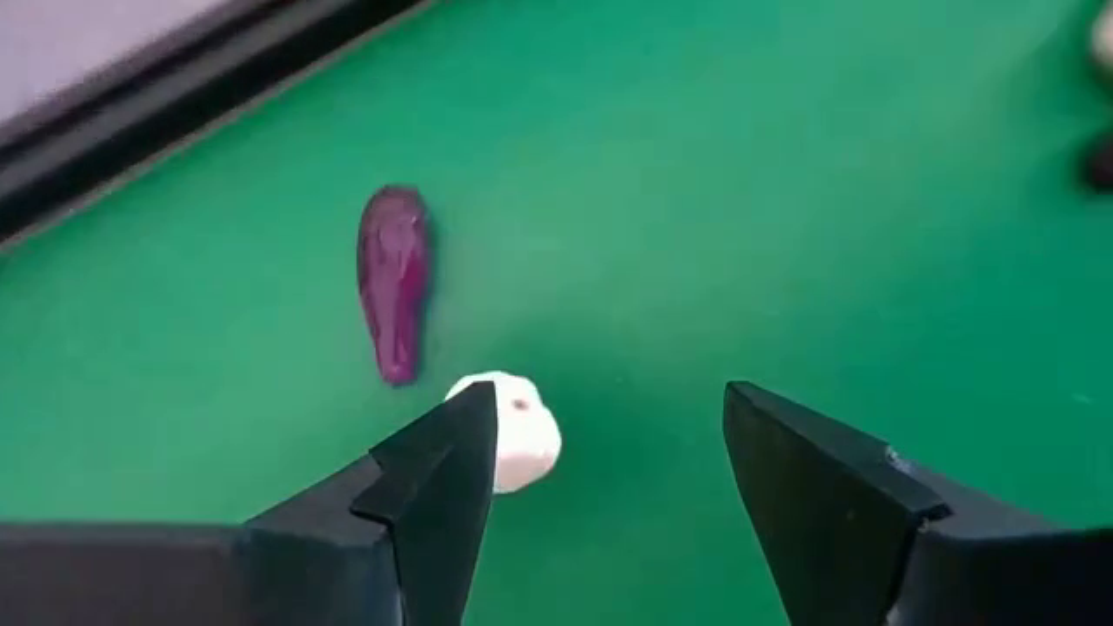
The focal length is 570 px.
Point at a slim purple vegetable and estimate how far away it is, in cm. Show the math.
Location: (392, 284)
Edges: (393, 186), (393, 385)
Size in the image = 385 - 186 = 199 px
Real size ≈ 5.9 cm
Depth = focal length · real size / size in the image = 570 · 5.9 / 199 = 16.9 cm
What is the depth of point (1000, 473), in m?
0.19
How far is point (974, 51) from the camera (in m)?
0.21
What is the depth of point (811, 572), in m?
0.08
